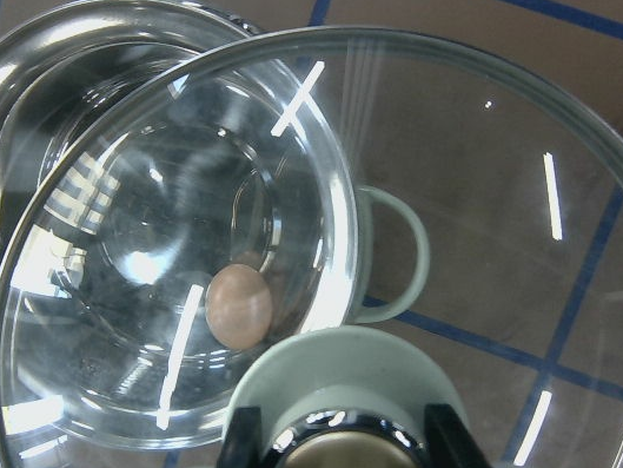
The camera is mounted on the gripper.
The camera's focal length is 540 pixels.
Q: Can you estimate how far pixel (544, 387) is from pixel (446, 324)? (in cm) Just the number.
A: 8.5
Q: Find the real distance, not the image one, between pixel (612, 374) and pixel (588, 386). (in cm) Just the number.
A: 1.9
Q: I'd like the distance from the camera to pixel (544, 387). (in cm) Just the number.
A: 40.3
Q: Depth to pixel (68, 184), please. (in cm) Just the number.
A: 20.1
